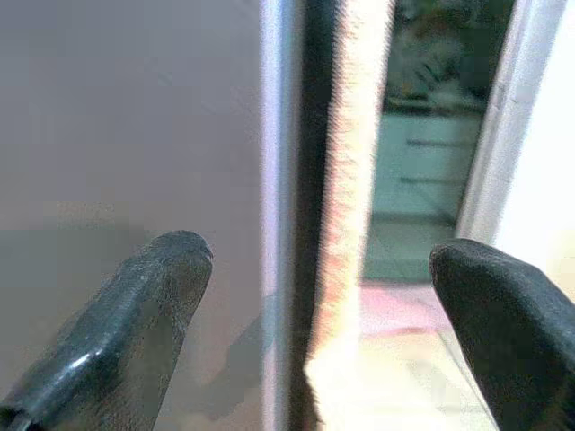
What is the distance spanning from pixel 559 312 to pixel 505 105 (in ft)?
4.38

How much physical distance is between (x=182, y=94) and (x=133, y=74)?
0.02m

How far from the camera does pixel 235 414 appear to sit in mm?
185

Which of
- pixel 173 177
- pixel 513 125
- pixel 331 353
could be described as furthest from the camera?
pixel 513 125

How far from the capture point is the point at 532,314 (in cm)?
6.3

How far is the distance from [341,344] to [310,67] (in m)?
0.12

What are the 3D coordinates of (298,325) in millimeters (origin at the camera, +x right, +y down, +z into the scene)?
(6, 49, 163)

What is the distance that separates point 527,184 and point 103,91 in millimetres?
1353

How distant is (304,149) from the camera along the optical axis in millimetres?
129

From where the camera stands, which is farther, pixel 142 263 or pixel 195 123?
pixel 195 123

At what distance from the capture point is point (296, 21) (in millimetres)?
111

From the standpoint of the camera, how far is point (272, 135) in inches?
4.92

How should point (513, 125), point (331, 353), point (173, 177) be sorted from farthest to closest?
point (513, 125), point (331, 353), point (173, 177)

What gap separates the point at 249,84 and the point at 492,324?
0.310 feet

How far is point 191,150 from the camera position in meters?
0.13

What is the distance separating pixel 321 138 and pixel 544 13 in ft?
4.10

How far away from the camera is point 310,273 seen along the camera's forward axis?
0.15m

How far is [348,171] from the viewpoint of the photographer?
0.457ft

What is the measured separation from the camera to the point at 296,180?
5.27 inches

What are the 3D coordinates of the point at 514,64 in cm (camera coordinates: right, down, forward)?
(70.5, -46.5, 110.9)

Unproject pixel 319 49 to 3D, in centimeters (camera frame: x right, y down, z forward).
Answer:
(1.1, -5.3, 11.6)

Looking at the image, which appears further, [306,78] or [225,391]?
[225,391]

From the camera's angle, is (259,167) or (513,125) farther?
(513,125)
